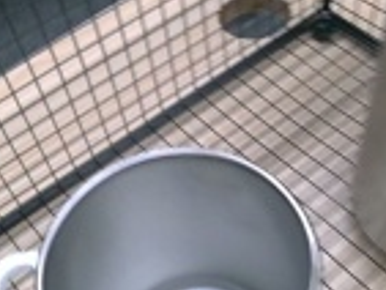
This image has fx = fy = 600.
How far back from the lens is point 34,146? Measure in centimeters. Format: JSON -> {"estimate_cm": 36}
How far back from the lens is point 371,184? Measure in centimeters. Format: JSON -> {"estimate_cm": 26}
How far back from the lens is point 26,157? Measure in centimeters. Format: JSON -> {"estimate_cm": 36}
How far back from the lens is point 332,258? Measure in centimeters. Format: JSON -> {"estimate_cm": 29}
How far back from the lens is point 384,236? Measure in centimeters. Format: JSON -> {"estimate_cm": 27}
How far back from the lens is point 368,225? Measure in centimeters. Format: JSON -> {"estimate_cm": 28}
